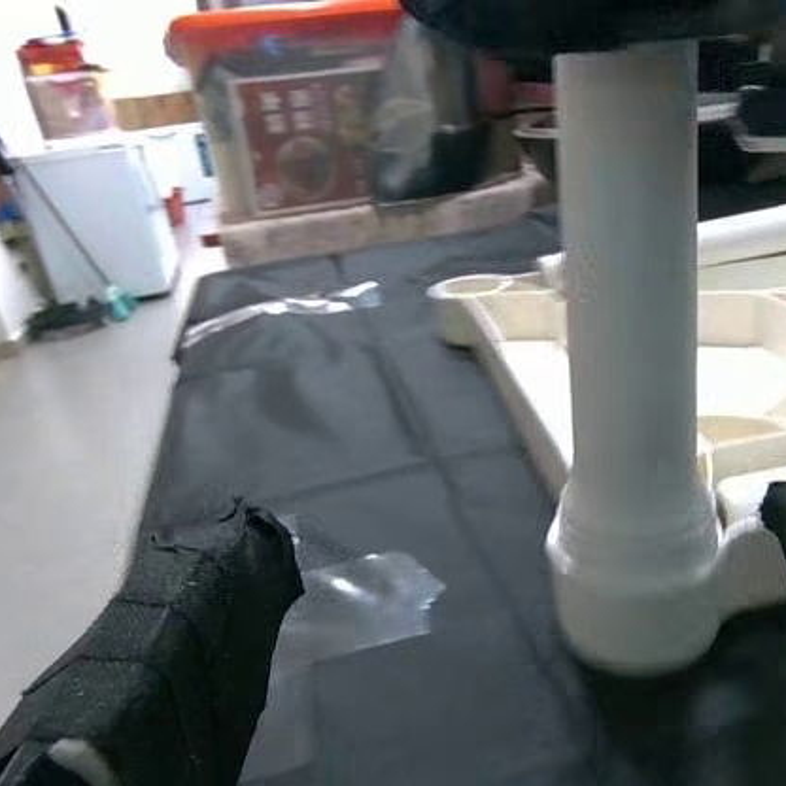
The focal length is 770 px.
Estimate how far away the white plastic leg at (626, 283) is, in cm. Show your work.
Real size ~ 16.7 cm
Opposite edges: (622, 51), (635, 672)
Size in the image = sqrt((635 - 622)**2 + (672 - 51)**2) = 621 px
Distance from the camera = focal length * real size / size in the image = 770 * 16.7 / 621 = 20.7 cm
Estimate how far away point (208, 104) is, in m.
1.106
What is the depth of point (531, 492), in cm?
35.4
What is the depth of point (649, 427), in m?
0.202
